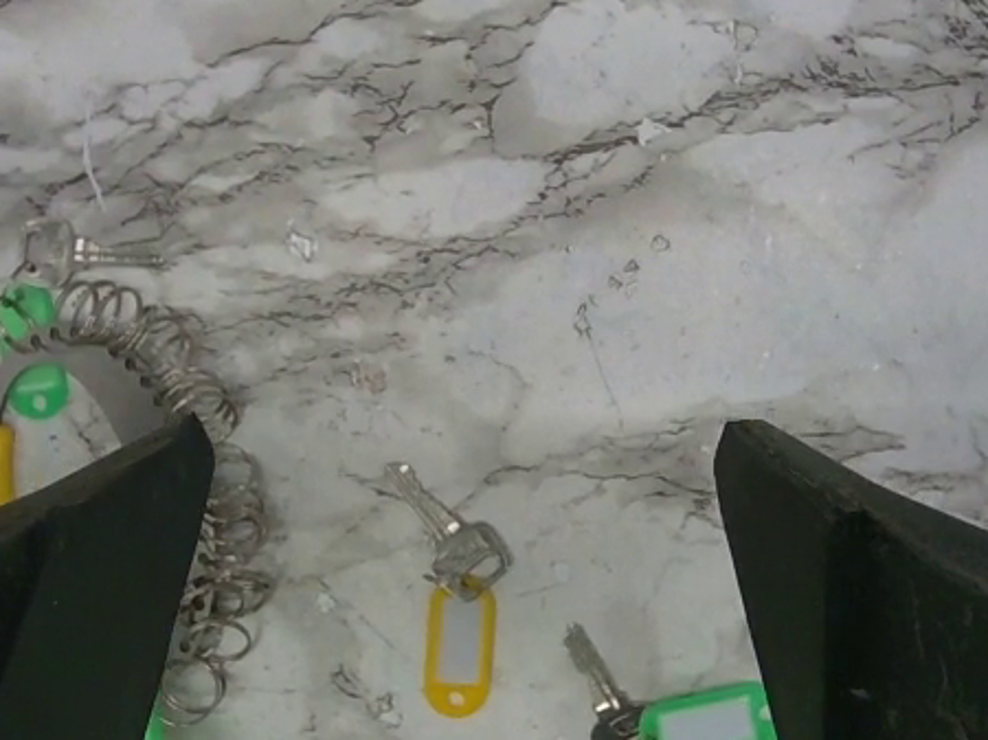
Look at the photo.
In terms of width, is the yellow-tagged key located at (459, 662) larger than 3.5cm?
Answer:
nope
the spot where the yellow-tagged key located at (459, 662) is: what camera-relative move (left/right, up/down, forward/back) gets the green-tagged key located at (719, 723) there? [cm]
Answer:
8.6 to the left / 1.7 up / 1.0 forward
